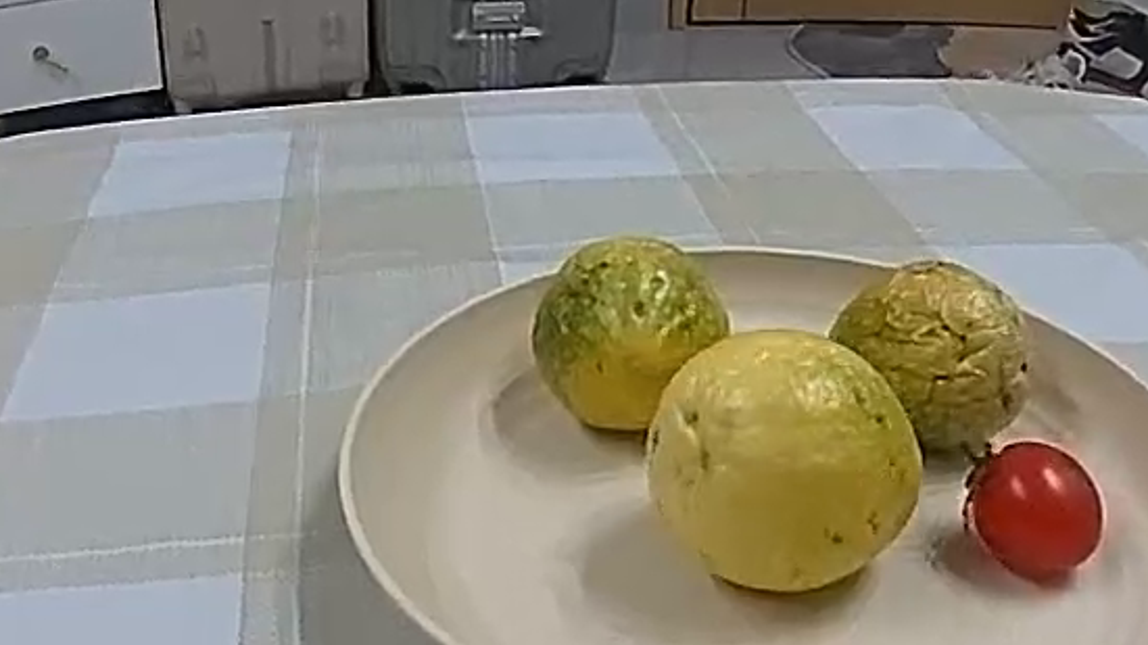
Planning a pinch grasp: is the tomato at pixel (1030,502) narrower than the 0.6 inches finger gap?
no
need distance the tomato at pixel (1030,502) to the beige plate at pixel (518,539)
about 5.3 inches
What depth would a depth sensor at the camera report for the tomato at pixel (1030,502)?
about 12.7 inches
